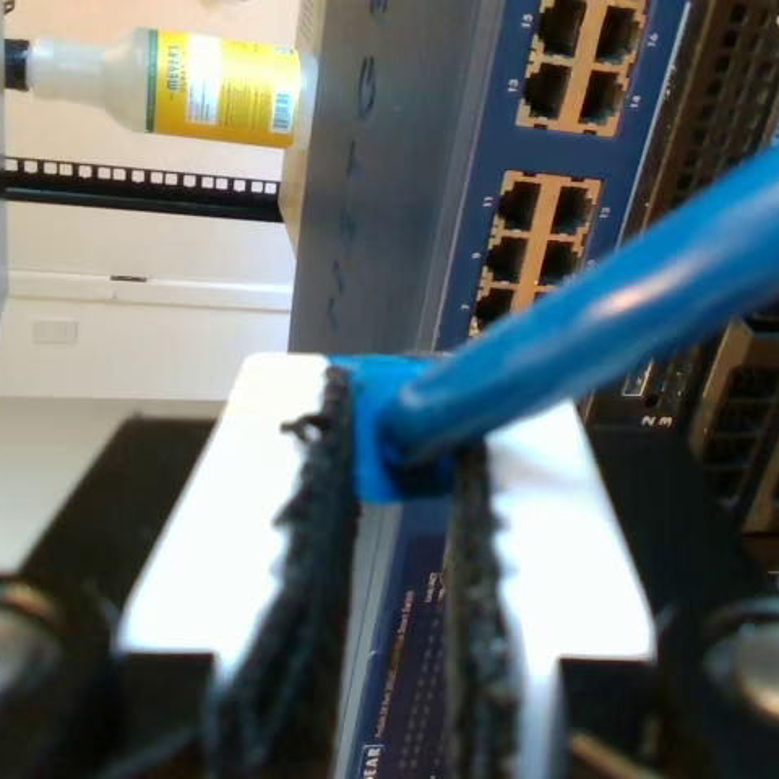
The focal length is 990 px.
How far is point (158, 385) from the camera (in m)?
3.381
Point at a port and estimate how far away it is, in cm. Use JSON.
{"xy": [544, 85], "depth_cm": 23.3}
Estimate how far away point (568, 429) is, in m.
0.095
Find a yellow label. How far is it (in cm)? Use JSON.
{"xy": [219, 90], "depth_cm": 69.0}
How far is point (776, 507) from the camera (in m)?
0.310
